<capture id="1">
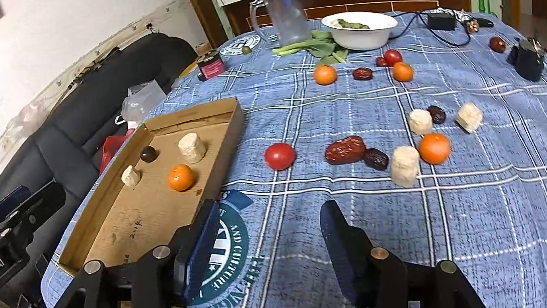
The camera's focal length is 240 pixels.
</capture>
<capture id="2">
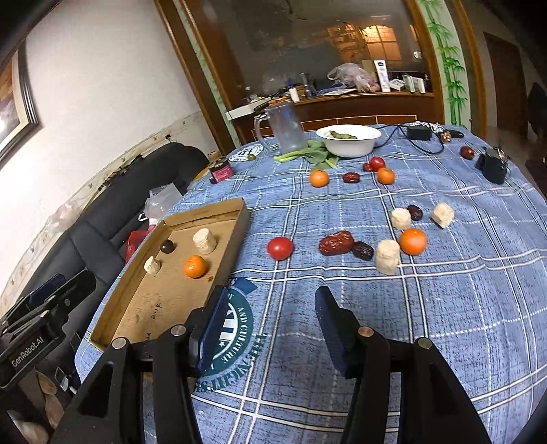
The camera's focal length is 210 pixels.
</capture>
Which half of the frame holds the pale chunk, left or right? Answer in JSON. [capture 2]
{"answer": "right"}
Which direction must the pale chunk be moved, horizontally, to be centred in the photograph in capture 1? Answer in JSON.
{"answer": "left"}
